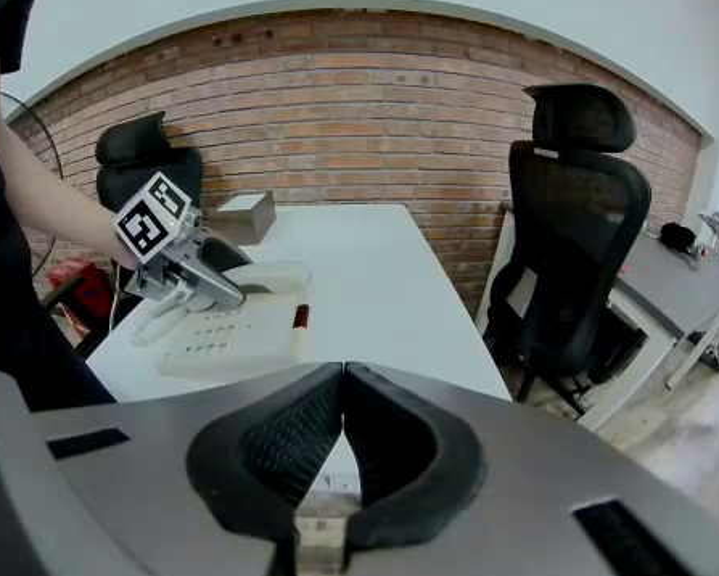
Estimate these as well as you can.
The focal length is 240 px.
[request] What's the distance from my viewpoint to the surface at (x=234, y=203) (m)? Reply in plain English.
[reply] The distance between the lens and the surface at (x=234, y=203) is 0.602 m.
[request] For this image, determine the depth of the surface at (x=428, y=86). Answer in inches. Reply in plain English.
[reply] The z-distance from the camera to the surface at (x=428, y=86) is 26.1 in.
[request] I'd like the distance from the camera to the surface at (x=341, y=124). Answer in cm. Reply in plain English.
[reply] Seen from the camera, the surface at (x=341, y=124) lies at a depth of 72.7 cm.
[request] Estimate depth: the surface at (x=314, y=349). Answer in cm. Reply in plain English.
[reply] The distance from the camera to the surface at (x=314, y=349) is 34.6 cm.
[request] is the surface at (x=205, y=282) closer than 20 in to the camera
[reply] yes
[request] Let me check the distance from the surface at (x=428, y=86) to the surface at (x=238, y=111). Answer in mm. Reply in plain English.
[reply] The direct distance between the surface at (x=428, y=86) and the surface at (x=238, y=111) works out to 696 mm.
